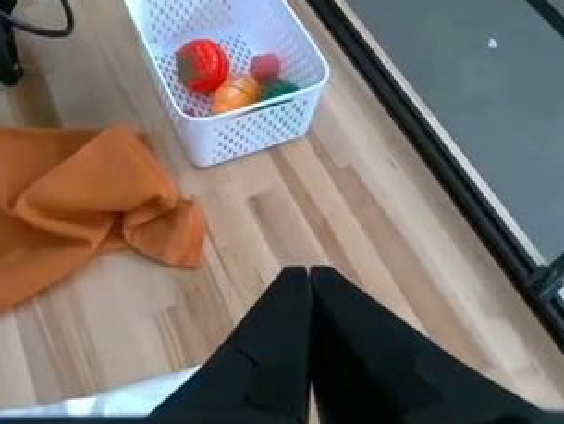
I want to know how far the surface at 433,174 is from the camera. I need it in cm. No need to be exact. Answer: 60 cm
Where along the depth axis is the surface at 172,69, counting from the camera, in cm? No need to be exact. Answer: 64 cm
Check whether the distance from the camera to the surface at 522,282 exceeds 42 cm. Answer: Yes
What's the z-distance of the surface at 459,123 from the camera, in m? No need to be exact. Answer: 1.77 m
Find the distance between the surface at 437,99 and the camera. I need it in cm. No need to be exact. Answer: 182 cm
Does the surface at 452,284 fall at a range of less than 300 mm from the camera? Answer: No
